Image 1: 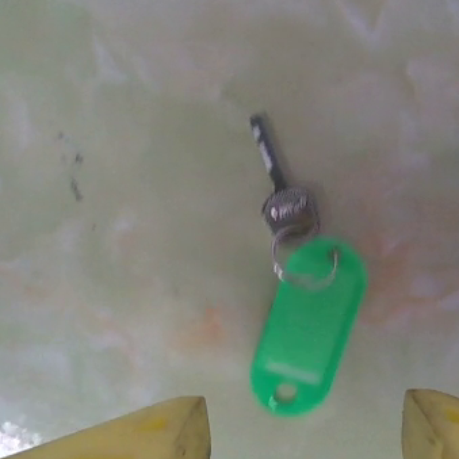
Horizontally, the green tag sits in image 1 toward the right.
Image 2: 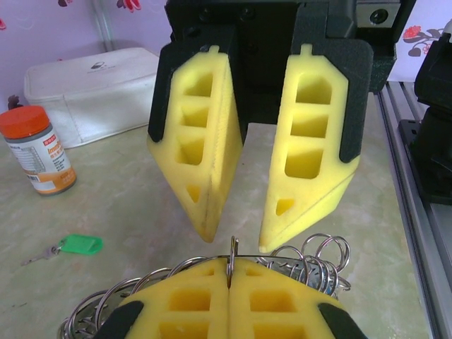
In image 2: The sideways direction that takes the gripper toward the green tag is left.
